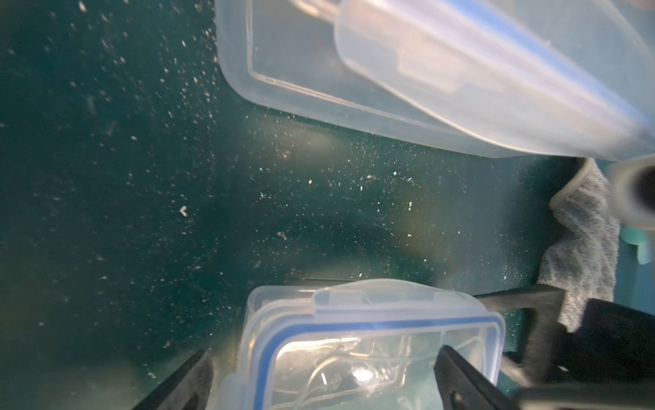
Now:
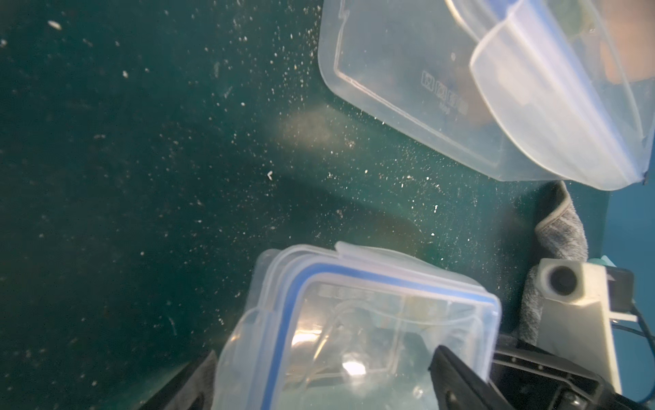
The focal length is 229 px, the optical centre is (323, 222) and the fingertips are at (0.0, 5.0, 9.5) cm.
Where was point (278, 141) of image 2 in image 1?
[188, 171]
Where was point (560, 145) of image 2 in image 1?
[529, 127]
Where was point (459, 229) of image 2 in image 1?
[445, 223]
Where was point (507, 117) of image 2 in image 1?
[440, 106]
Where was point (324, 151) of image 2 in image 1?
[250, 169]
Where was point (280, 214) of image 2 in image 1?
[205, 251]
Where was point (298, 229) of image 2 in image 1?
[230, 263]
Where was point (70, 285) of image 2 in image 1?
out of view
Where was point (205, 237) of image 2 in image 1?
[114, 293]
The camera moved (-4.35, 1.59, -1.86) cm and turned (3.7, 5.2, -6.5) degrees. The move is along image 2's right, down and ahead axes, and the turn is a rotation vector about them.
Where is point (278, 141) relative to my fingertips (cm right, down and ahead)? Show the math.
In image 1: (188, 171)
Lens distortion: small
With the camera's turn undone = (188, 171) rotated by (-3.7, -5.2, 6.5) degrees = (167, 167)
Parallax in x = 167 − 278 = -111 px
Pixels from centre = 167 − 323 = -156 px
Depth = (focal length × move right − pixels from centre × move ahead) / parallax = (229 × (-4.35) − (-156) × (-1.86)) / (-111) = (-996.15 − 290.16) / (-111) = -1286.31 / (-111) = 11.6 cm
Right of the camera ≈ -2.3 cm
Down from the camera ≈ -3.8 cm
From the fingertips = (right, down, depth) − fingertips = (-2.3, -3.8, 11.6) − (0.0, 5.0, 9.5) = (-2.3, -8.8, 2.1) cm
Between the fingers? no
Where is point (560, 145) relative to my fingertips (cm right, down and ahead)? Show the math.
In image 1: (529, 127)
Lens distortion: small
With the camera's turn undone = (529, 127) rotated by (-3.7, -5.2, 6.5) degrees = (498, 170)
Parallax in x = 498 − 560 = -62 px
Pixels from centre = 498 − 323 = 175 px
Depth = (focal length × move right − pixels from centre × move ahead) / parallax = (229 × (-4.35) − 175 × (-1.86)) / (-62) = (-996.15 − (-325.5)) / (-62) = -670.65 / (-62) = 10.8 cm
Right of the camera ≈ 11.2 cm
Down from the camera ≈ -3.4 cm
From the fingertips = (right, down, depth) − fingertips = (11.2, -3.4, 10.8) − (0.0, 5.0, 9.5) = (11.2, -8.4, 1.3) cm
Between the fingers? no
